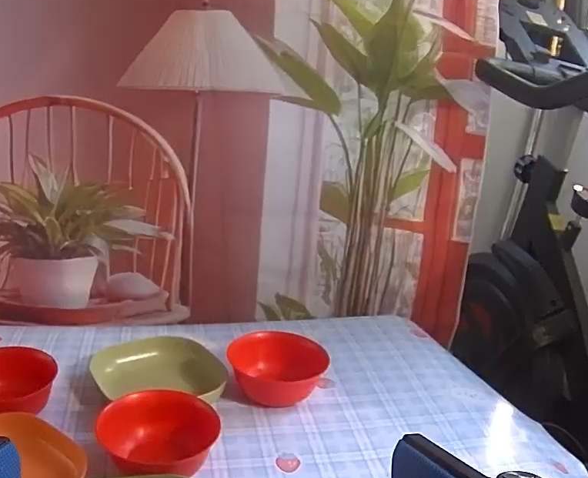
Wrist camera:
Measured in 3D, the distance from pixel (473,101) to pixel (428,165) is 14.2 cm.
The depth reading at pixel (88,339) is 74.9 cm.
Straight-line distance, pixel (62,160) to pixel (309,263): 43.5 cm.
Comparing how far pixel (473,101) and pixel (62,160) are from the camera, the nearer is pixel (62,160).
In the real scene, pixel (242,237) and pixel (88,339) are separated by 30.6 cm, point to point.
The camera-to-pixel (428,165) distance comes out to 95.9 cm.
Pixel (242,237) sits 93.5 cm from the camera.
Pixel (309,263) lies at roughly 97.4 cm from the camera.
